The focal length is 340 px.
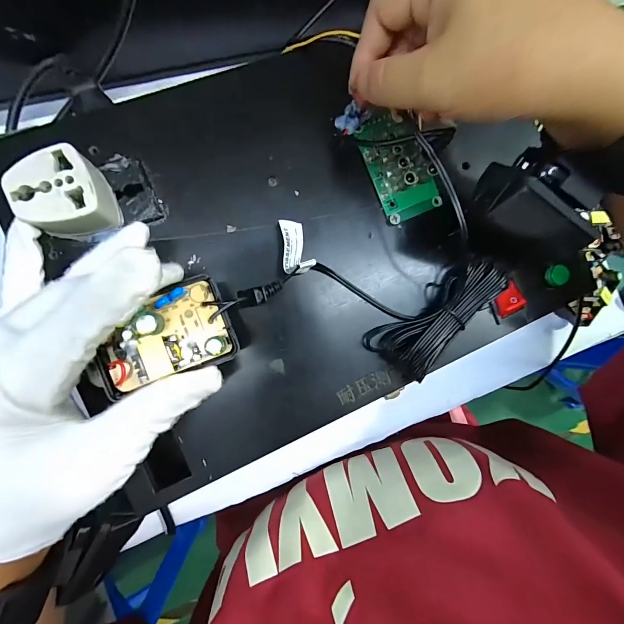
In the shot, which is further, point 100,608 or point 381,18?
point 100,608

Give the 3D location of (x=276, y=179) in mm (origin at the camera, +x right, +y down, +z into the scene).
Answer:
(-22, -84, 217)

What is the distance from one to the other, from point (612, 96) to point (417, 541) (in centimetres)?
23.6

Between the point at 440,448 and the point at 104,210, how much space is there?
0.263m

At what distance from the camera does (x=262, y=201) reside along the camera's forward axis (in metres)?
0.215

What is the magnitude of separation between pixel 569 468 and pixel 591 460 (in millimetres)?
13

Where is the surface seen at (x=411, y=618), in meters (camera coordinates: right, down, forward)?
(0.051, 0.155, 0.175)

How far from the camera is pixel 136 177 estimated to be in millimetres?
198

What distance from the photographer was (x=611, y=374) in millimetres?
240

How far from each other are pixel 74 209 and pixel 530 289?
282 mm

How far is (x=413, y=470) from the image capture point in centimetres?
23.5

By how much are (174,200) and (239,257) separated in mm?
50

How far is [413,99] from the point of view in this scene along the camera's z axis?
0.157m

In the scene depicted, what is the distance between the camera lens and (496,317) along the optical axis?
241mm

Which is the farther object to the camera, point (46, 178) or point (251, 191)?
point (251, 191)

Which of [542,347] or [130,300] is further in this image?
[542,347]

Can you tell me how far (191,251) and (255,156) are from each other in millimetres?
72

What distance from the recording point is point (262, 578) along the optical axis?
0.213 meters

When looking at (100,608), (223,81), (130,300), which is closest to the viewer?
(130,300)

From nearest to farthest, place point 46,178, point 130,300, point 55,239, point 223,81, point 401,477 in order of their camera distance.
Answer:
1. point 130,300
2. point 46,178
3. point 55,239
4. point 223,81
5. point 401,477

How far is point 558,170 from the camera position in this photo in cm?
16.8

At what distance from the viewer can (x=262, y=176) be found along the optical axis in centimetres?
21.6

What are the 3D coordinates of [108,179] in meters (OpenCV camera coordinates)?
(-0.115, -0.074, 0.194)
